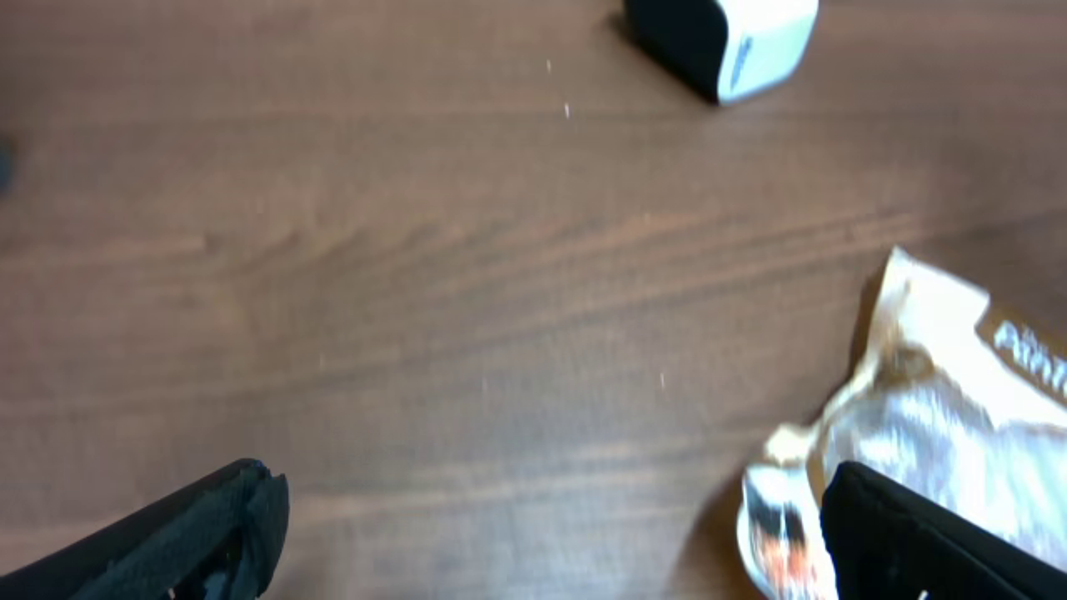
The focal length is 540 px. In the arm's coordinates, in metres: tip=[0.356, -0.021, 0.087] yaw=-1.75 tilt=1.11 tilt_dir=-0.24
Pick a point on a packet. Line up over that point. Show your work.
Packet: pixel (946, 414)
Spot straight below the gripper: (494, 592)
Gap right in the image ≈ 0.158 m
Gap up in the image ≈ 0.055 m
Image right, in the arm's axes = (cos(yaw), sin(yaw)) = (cos(-1.75), sin(-1.75)) = (-0.178, -0.984)
Image up, in the arm's axes = (-sin(yaw), cos(yaw)) = (0.984, -0.178)
Move = gap right × image right + gap up × image up = 0.158 × (-0.178, -0.984) + 0.055 × (0.984, -0.178) = (0.026, -0.165) m
Target = tip + move = (0.356, -0.021) + (0.026, -0.165) = (0.382, -0.186) m
Length of the move = √(0.026² + (-0.165)²) = 0.167 m
Lined up before the move (within 0.02 m)? 0.167 ≥ 0.02, so no
